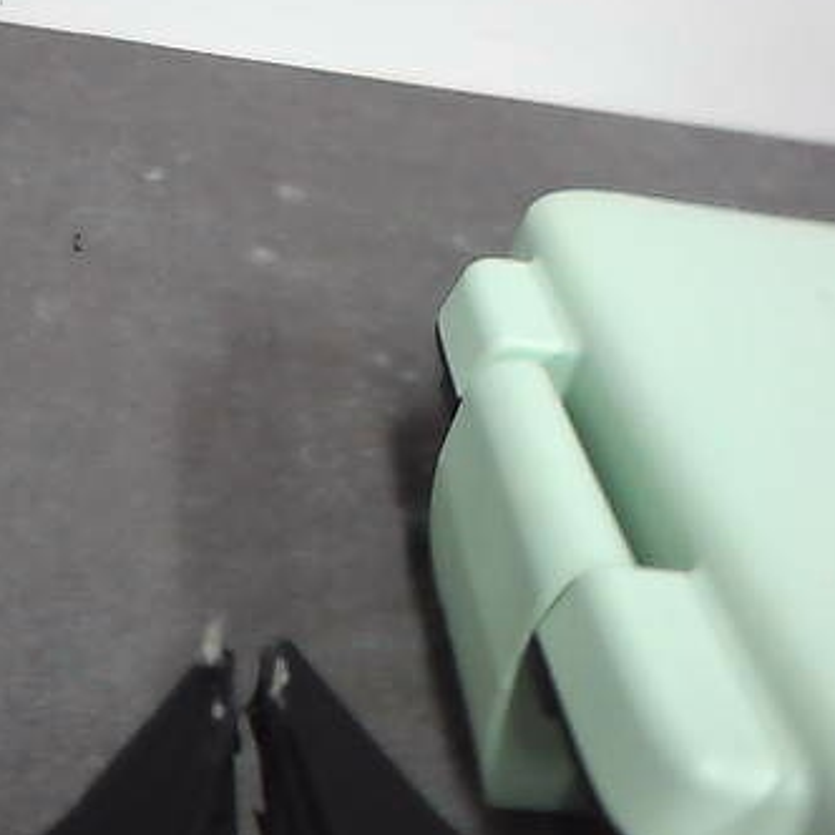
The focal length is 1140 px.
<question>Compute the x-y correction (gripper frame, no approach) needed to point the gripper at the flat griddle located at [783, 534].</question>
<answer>Go 3.8 inches to the right and 1.0 inches down.</answer>
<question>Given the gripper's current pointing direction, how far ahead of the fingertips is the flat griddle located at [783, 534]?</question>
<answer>Something like 3.4 inches.</answer>
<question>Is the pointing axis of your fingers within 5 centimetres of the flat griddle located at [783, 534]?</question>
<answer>no</answer>
